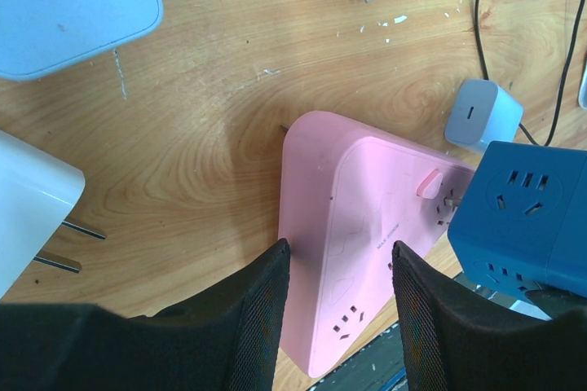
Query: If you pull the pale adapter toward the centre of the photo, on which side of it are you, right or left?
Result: left
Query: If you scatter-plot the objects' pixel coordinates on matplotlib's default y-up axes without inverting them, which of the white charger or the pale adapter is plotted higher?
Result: the white charger
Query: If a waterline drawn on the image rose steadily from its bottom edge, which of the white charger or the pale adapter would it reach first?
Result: the white charger
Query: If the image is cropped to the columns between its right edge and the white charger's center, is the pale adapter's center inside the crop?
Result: yes
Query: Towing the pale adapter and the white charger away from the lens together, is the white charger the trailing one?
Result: yes
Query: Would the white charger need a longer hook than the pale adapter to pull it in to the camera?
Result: no
